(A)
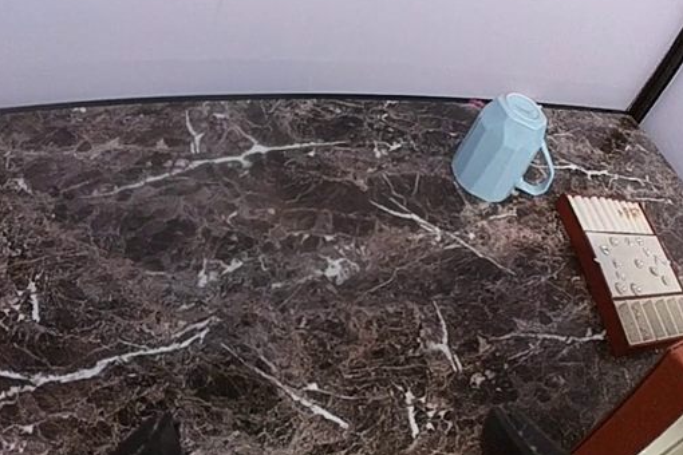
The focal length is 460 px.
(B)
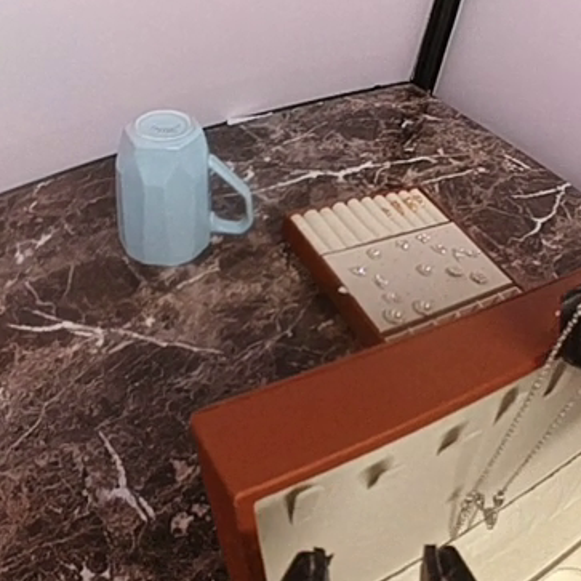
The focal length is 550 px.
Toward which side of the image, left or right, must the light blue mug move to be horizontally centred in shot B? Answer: Right.
